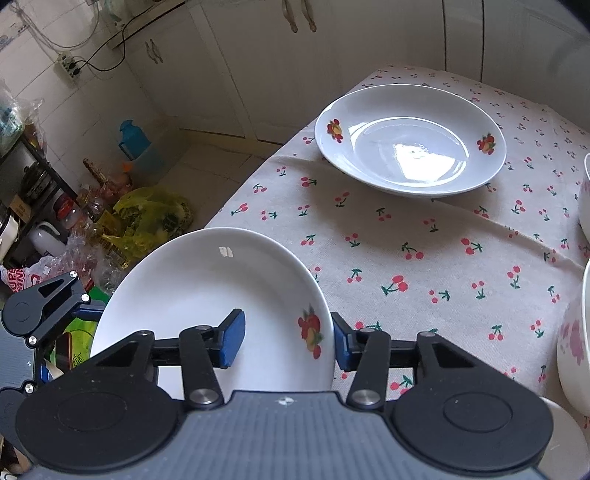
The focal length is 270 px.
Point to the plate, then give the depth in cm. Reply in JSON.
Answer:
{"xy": [207, 295], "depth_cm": 17.9}

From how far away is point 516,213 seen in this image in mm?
165

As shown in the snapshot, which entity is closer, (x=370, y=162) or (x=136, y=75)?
(x=370, y=162)

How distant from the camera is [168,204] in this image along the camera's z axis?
1000 millimetres

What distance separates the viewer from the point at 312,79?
2.271 ft

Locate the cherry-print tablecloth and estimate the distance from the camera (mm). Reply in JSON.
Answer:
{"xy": [405, 240], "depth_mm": 184}

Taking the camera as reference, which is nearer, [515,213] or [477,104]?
[515,213]

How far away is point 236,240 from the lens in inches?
6.70

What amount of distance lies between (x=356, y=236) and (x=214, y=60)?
38.98 inches

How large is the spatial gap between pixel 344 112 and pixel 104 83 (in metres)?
1.508

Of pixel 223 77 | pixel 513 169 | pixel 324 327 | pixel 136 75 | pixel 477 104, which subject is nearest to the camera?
pixel 324 327

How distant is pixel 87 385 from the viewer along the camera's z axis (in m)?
0.050

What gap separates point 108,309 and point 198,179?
1196mm

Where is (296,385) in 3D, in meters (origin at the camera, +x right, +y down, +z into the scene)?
(0.005, 0.065, 0.124)

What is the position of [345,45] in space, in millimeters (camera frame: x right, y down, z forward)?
(151, -522, 538)

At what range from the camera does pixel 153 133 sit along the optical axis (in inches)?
52.61

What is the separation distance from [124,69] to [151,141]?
483 mm

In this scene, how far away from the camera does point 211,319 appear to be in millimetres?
171

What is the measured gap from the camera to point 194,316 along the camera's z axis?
0.175 metres
